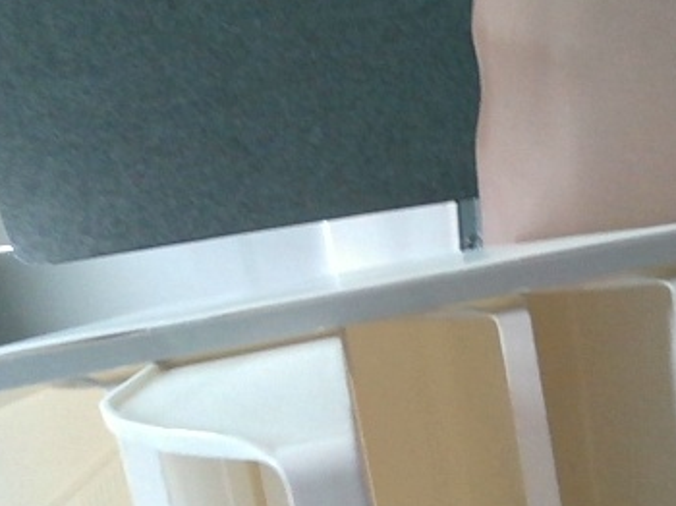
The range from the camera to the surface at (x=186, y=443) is 16.5cm.
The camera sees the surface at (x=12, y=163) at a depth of 272.4cm.
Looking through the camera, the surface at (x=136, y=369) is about 25.1cm away.
